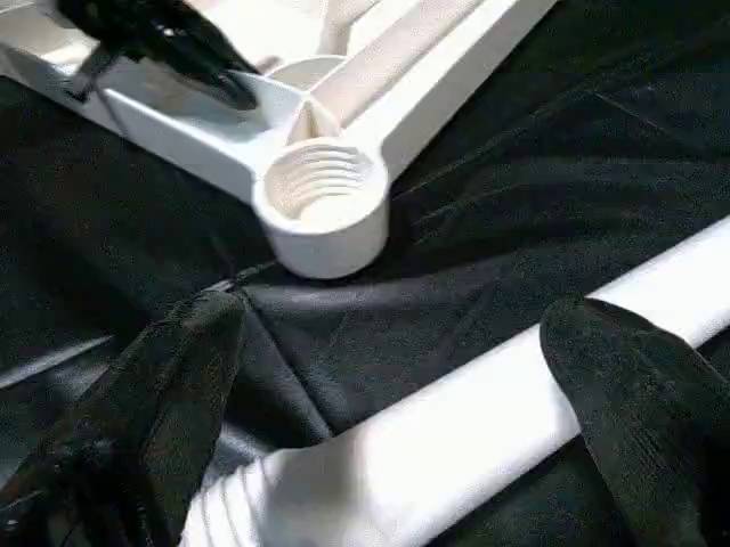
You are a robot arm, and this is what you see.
Operator: Which object, pixel 217,42 or pixel 583,329, has more distance to the camera?
Robot: pixel 217,42
Operator: Along the camera's viewing axis, how much farther is the corner socket @ 321,189 than pixel 557,311 (centimeters)? Just the number.
Robot: 12
Operator: Depth of pixel 642,448 from the viewer (centimeters)? Just the number.
Robot: 7
Operator: Roughly how far is pixel 641,528 from the corner socket @ 321,189 in the actual scene (centimeters)? Just the number.
Robot: 18
Operator: How far apart are pixel 557,311 and pixel 642,448 in real space, point to point (centimeters)? Just the number.
Robot: 3
Operator: Give me the range from the camera to pixel 641,528. Report lengths in centimeters. Just the number.
Robot: 7
